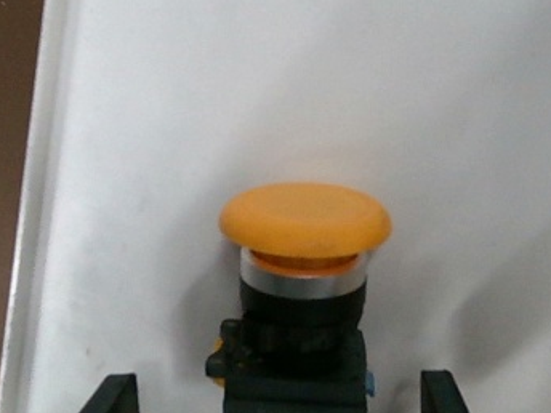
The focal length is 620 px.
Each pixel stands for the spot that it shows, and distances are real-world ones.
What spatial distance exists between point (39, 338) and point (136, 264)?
1.38 inches

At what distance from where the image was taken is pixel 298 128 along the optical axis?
155 millimetres

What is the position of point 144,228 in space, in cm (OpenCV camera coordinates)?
(-3.4, 0.5, 16.6)

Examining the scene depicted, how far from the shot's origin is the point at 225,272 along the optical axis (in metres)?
0.168

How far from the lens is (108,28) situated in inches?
5.95

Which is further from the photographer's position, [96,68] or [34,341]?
[34,341]

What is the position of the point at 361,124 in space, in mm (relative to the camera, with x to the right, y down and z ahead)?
(21, -21, 153)

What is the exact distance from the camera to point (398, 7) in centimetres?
14.3

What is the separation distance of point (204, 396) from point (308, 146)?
0.078 metres

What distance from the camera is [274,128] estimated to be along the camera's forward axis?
0.509 feet

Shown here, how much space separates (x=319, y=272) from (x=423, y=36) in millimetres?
62

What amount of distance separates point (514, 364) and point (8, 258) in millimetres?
350

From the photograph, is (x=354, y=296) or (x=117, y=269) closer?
(x=354, y=296)

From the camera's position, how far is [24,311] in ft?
0.570

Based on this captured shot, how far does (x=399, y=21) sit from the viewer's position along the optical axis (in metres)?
0.144

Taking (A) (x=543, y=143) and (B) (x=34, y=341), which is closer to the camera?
(A) (x=543, y=143)

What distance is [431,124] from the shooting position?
0.151 m

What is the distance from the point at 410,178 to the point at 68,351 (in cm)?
10.5

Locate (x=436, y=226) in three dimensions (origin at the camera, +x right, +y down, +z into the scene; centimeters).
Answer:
(4.2, 0.5, 15.8)

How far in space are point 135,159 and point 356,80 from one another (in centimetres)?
5.9

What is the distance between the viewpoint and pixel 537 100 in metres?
0.146
